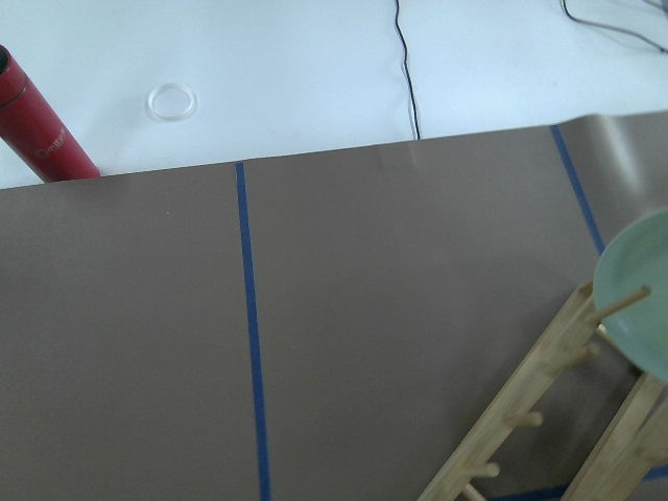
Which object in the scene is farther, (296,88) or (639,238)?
(296,88)

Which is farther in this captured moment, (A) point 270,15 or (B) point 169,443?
(A) point 270,15

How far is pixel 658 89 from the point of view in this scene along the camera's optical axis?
789 millimetres

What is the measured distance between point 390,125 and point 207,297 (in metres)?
0.384

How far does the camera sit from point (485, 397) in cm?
49.4

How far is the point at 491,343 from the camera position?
0.516 m

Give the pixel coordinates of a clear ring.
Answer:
(172, 101)

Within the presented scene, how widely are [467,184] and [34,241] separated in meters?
0.505

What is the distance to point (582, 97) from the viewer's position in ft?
2.516

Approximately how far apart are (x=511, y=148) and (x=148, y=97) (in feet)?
1.684

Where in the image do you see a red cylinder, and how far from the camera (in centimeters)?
[37,129], 52.6 centimeters

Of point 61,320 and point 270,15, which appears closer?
point 61,320

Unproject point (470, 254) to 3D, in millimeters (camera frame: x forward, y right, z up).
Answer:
(560, 157, -2)

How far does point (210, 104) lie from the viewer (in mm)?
704

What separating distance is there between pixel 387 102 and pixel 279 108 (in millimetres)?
168

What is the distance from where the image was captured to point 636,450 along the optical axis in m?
0.410

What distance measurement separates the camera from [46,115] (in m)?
0.532

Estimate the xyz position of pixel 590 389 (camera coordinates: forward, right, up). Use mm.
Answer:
(501, 265, -142)

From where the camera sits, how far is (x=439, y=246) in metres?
0.561
